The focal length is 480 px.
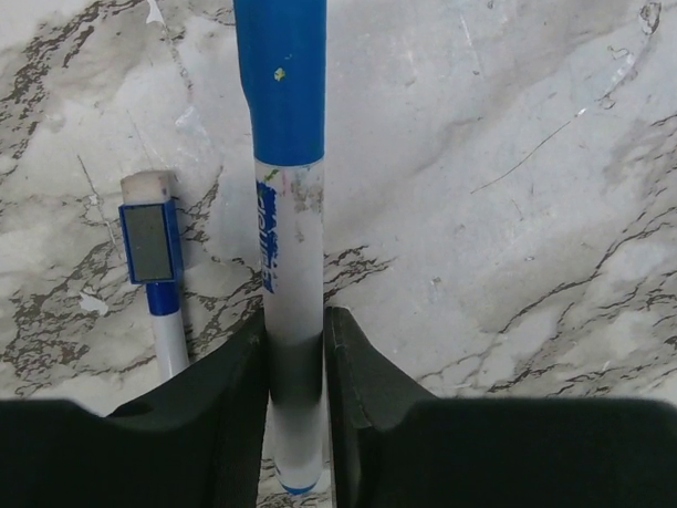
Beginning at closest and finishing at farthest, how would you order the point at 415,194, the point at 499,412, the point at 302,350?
the point at 499,412 < the point at 302,350 < the point at 415,194

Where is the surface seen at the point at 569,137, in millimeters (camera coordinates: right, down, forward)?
(69, -35, 146)

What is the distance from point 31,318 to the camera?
0.143 meters

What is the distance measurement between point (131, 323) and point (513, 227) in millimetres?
123

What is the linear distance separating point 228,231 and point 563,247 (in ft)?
0.347

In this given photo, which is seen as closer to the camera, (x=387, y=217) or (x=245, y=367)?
(x=245, y=367)

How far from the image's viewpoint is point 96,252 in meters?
0.140

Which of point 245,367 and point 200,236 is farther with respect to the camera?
point 200,236

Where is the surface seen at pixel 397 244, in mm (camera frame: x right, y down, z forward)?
(18, -3, 149)

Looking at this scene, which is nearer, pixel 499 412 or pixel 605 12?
pixel 499 412

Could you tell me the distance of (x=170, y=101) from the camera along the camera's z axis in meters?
0.132

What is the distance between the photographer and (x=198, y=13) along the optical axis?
127 mm

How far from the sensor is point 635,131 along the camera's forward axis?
14.7 cm

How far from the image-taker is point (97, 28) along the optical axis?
0.410 feet

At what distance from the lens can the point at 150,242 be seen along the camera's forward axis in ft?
0.423

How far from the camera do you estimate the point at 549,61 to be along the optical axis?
0.457 ft

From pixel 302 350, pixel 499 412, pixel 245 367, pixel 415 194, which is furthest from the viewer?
pixel 415 194

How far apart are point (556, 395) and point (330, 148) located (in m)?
0.117

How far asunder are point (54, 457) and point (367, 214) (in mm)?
120

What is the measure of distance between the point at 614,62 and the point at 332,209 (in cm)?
9.3

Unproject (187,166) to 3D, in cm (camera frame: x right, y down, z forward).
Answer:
(-4.4, -2.5, 13.7)

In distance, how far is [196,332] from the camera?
0.150m

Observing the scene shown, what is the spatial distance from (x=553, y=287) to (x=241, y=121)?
0.111 metres
